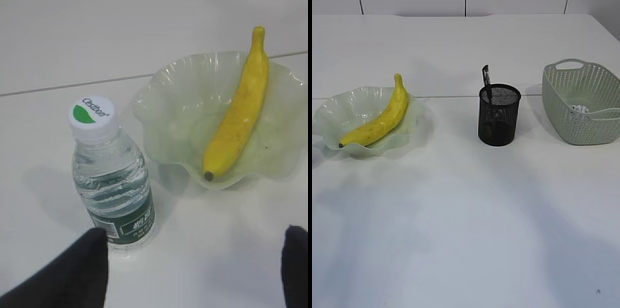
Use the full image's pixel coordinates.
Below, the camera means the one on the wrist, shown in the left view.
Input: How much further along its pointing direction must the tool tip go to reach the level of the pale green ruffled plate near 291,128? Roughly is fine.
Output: Approx. 31 cm
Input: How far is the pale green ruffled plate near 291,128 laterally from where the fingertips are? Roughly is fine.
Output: 12 cm right
